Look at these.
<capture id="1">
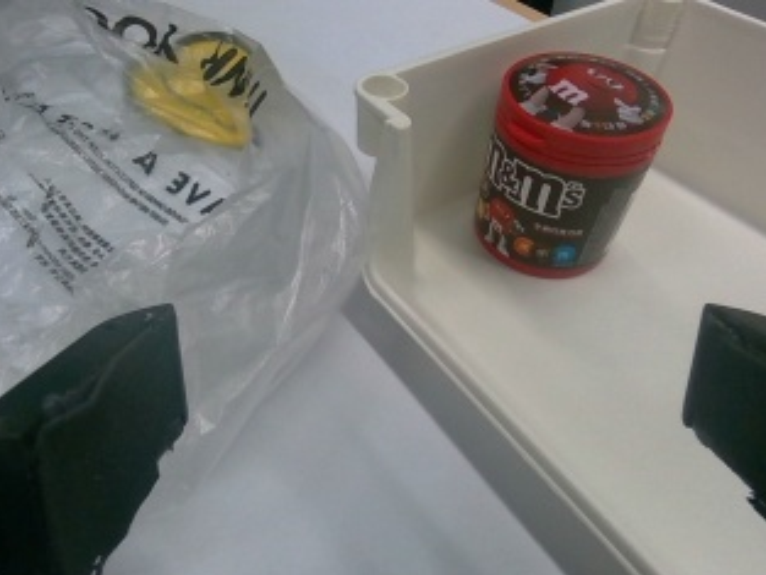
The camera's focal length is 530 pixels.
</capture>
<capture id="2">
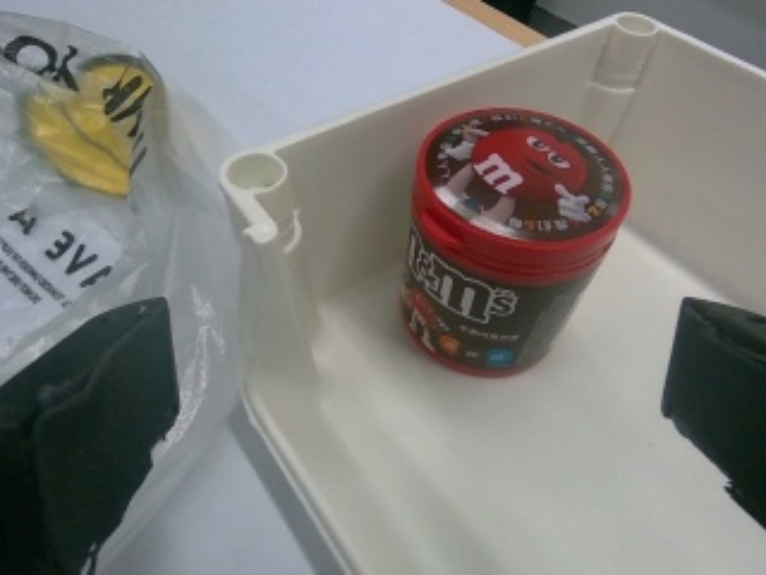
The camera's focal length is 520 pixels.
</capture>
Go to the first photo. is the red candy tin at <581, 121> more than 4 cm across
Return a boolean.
true
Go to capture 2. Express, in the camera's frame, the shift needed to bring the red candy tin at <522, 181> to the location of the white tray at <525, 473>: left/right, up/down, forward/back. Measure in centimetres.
0.8 cm to the right; 9.3 cm down; 2.4 cm forward
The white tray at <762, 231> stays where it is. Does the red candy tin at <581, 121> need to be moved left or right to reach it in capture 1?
right
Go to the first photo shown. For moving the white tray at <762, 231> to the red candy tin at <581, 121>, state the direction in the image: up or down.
up
